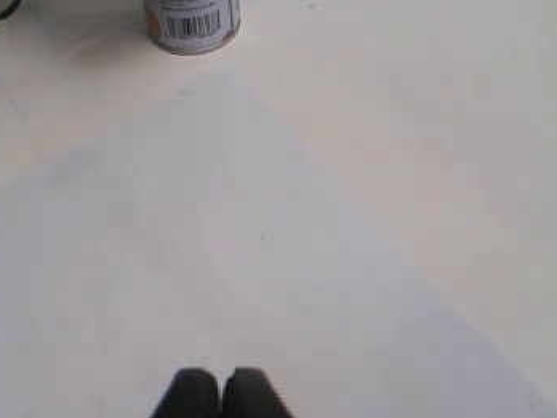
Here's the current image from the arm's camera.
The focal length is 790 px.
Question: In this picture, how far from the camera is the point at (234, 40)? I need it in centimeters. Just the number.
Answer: 49.2

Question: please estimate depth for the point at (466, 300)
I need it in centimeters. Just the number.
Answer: 37.1

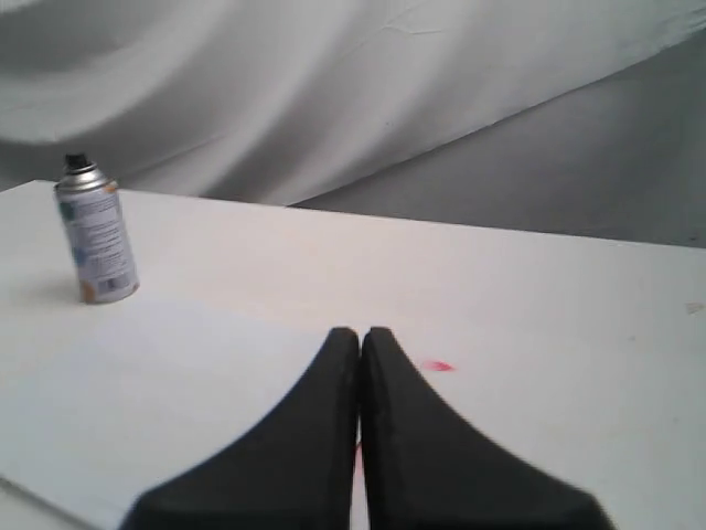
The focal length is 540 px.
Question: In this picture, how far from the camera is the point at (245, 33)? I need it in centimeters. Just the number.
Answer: 97.9

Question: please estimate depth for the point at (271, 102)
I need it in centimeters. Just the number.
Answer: 101.3

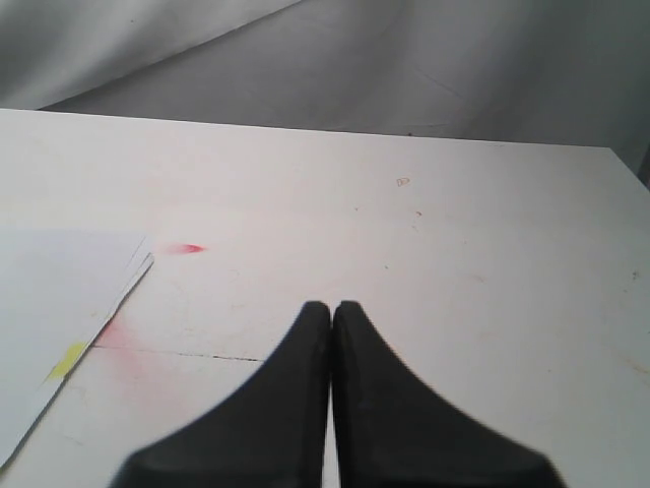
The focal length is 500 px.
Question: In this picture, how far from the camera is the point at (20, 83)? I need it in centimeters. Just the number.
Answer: 93.7

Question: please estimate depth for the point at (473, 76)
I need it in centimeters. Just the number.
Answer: 85.8

